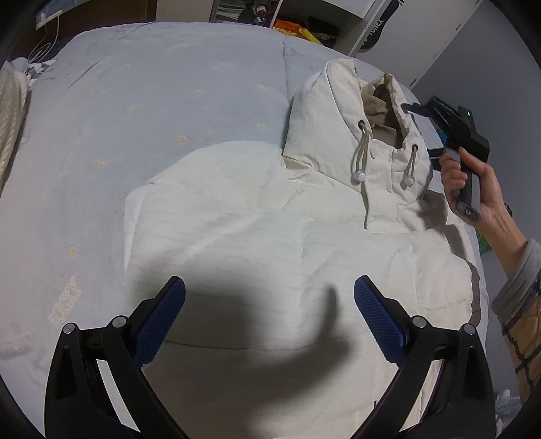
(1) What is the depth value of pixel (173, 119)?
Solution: 24.6 cm
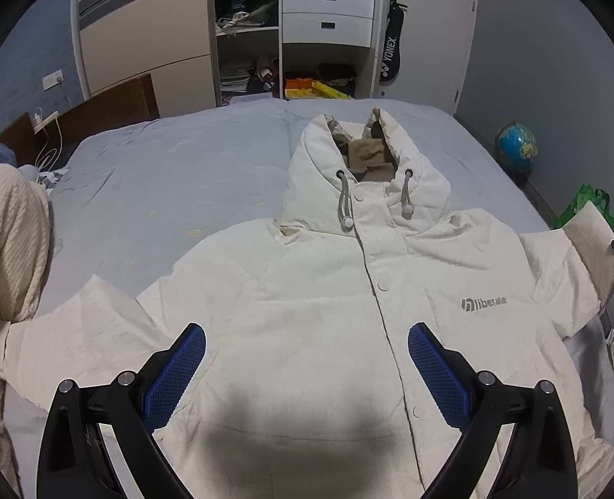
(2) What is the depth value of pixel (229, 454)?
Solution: 15.2 cm
